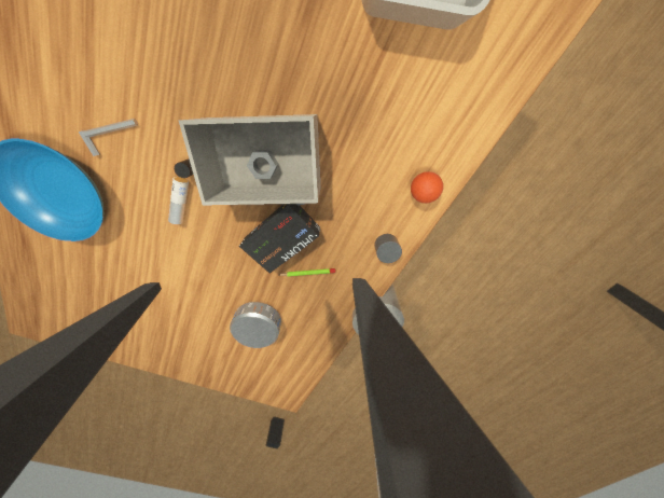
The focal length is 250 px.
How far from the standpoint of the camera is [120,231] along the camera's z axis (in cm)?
38.6

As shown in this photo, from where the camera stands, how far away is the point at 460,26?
10.35 inches

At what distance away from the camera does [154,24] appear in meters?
0.265

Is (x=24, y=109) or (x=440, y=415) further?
(x=24, y=109)

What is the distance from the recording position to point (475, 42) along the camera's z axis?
0.269m

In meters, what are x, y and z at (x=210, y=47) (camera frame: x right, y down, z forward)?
(-0.132, -0.220, 0.274)

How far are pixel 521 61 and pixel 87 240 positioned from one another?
0.630 meters

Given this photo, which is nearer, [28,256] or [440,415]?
[440,415]

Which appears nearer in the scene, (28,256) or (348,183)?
(348,183)

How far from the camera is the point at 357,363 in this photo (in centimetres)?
196.4

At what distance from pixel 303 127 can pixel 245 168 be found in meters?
0.094

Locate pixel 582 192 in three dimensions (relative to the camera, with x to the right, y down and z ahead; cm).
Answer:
(126.2, -28.7, 128.6)

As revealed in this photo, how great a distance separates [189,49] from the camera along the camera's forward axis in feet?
0.902

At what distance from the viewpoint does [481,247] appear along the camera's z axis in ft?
4.756

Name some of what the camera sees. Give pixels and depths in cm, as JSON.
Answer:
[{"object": "box", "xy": [280, 236], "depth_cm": 35.1}, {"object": "battery", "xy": [178, 201], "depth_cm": 34.3}, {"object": "nut", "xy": [257, 169], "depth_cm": 32.6}, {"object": "ball", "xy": [427, 187], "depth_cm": 30.9}, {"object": "cylinder", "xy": [387, 248], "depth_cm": 36.4}, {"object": "cap", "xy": [183, 168], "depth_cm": 31.3}]

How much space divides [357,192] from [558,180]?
143.7 centimetres

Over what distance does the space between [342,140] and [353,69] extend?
0.245ft

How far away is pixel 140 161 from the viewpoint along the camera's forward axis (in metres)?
0.335
